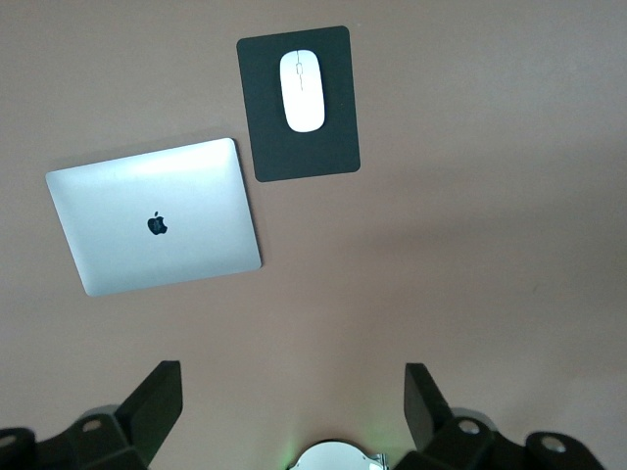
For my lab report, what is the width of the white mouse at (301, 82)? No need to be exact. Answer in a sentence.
A grasp on the white mouse at (301, 82) requires a jaw opening of about 0.06 m.
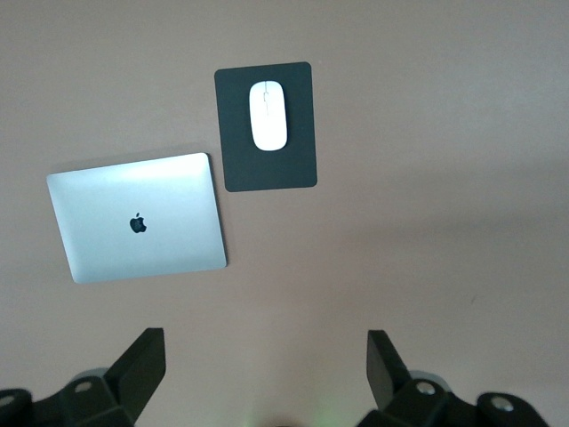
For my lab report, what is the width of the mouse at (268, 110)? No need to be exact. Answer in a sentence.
A grasp on the mouse at (268, 110) requires a jaw opening of about 0.06 m.
